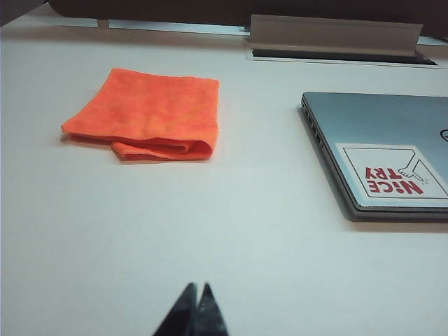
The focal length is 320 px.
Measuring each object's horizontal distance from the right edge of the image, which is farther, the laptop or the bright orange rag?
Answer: the bright orange rag
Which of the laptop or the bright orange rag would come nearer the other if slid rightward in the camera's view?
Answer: the bright orange rag
